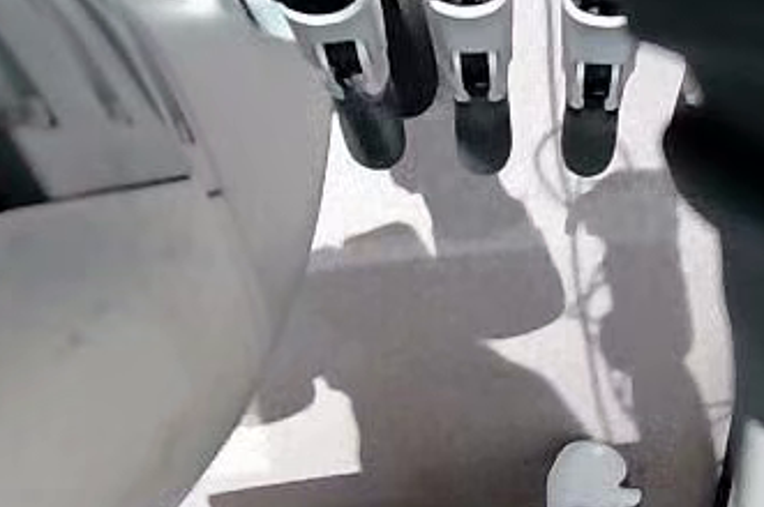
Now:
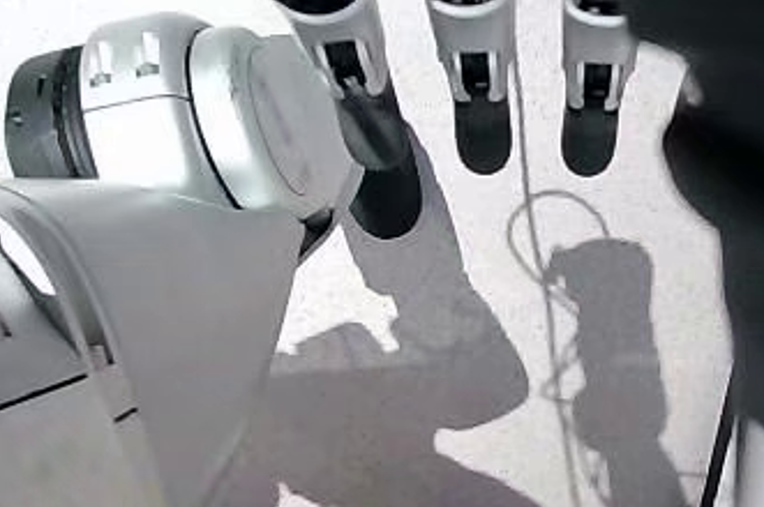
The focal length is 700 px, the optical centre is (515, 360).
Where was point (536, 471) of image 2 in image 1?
[573, 362]
